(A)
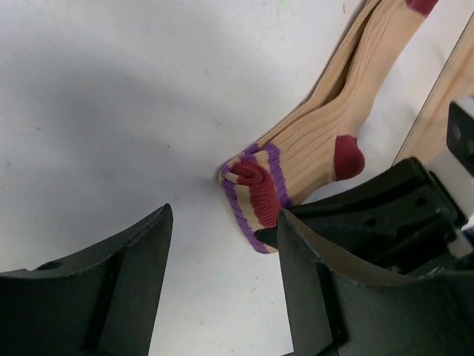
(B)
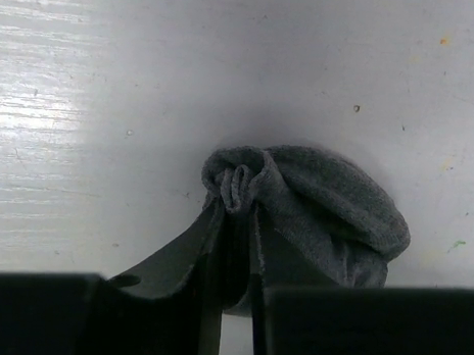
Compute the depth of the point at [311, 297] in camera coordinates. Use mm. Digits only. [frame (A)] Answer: 83
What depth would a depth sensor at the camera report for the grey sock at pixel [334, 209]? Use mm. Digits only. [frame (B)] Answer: 160
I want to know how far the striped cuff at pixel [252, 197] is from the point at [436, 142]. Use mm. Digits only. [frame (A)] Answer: 270
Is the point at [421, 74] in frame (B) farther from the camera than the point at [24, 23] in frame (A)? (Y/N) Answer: Y
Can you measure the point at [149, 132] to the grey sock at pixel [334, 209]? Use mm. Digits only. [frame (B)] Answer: 78
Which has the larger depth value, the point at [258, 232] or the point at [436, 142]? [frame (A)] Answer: point at [436, 142]
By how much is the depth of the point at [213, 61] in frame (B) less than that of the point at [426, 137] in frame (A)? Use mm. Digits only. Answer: 203
